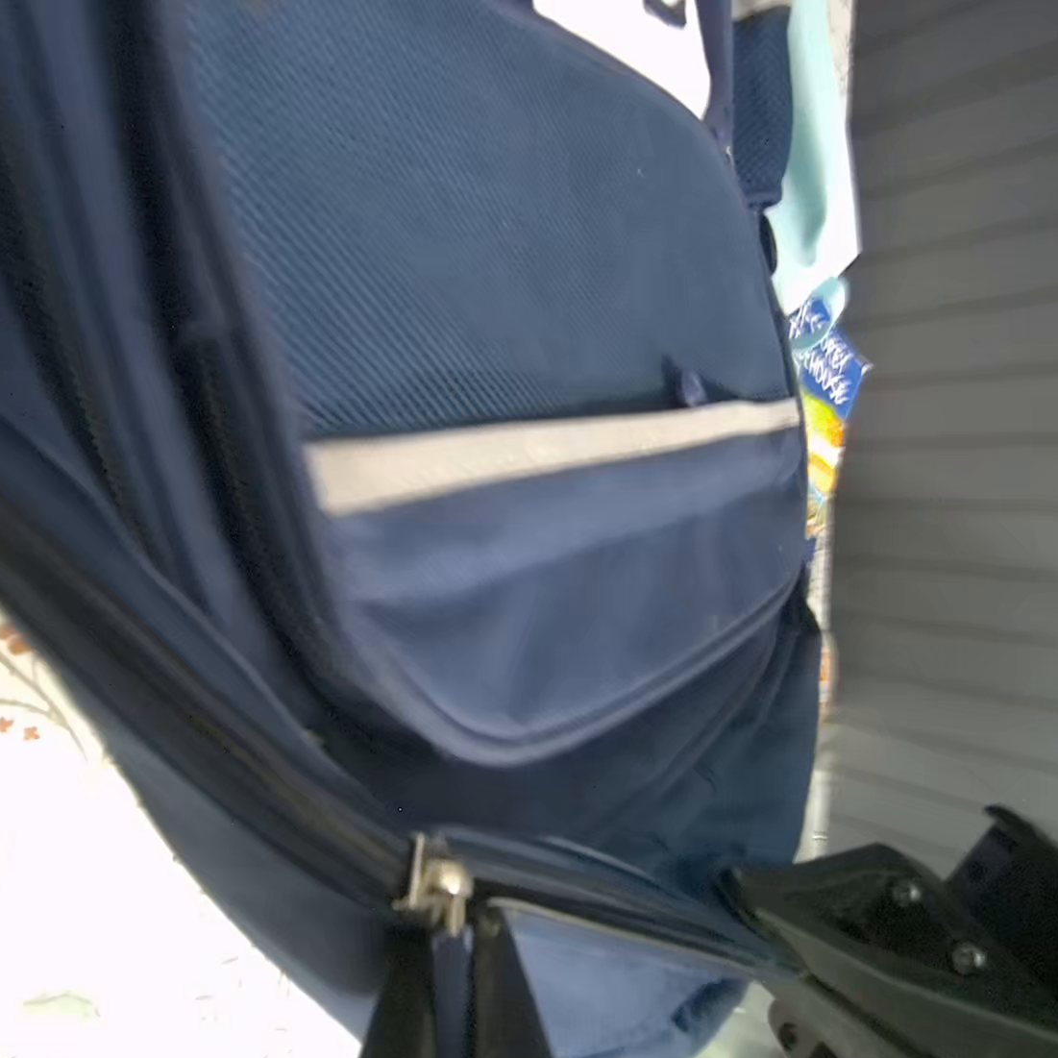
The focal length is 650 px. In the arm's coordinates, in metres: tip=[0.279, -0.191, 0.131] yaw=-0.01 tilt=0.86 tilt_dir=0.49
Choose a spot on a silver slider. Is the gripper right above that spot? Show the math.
Silver slider: pixel (432, 884)
Spot straight below the gripper: (122, 744)
Gap right in the picture ≈ -0.010 m (measured parallel to the ground, though from here the point appears right of the landing spot)
Gap up in the picture ≈ 0.018 m (measured parallel to the ground, though from here the point appears below the landing spot)
Picture right, in the arm's axes = (cos(yaw), sin(yaw)) = (cos(-0.01), sin(-0.01)) = (1.000, -0.010)
Picture up, in the arm's axes = (-sin(yaw), cos(yaw)) = (0.010, 1.000)
Move = gap right · picture right + gap up · picture up = -0.010 · (1.000, -0.010) + 0.018 · (0.010, 1.000) = (-0.010, 0.018) m
Target = tip + move = (0.279, -0.191) + (-0.010, 0.018) = (0.269, -0.173) m
Distance to move = √((-0.010)² + 0.018²) = 0.021 m
Lined up (within 0.02 m)? 0.021 ≥ 0.02, so no
